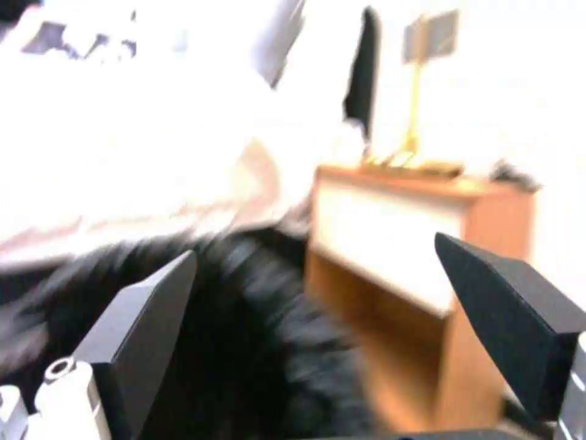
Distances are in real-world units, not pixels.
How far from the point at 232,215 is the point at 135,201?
19.7cm

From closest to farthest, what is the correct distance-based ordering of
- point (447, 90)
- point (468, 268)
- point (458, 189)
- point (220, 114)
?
1. point (468, 268)
2. point (458, 189)
3. point (220, 114)
4. point (447, 90)

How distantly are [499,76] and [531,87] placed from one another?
0.072m

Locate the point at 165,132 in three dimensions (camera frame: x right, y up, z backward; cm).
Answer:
(-24.7, 12.4, -58.4)

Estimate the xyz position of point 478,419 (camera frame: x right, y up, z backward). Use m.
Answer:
(0.388, -0.317, -0.622)

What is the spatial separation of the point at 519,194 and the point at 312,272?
1.542 feet

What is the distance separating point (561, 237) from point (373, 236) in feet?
1.332

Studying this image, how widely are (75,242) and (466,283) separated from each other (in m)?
0.595

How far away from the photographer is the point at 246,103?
59.0 cm

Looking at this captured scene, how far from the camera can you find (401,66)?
0.926 meters

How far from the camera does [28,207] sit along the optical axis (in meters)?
0.461

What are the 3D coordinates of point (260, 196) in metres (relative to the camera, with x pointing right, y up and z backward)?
(-0.074, 0.035, -0.691)

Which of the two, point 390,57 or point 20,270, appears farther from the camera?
point 390,57

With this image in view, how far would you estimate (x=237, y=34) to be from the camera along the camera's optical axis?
0.919m

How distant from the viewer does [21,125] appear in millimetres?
463

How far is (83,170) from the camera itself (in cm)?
50.2

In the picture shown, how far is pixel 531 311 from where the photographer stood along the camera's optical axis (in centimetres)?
7.9

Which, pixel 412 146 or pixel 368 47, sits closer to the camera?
pixel 412 146

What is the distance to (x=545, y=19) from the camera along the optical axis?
0.644 metres

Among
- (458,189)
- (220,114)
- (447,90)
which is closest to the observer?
(458,189)

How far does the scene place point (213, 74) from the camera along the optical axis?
667 mm

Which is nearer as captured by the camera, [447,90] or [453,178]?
[453,178]

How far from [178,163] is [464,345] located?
1.938 feet
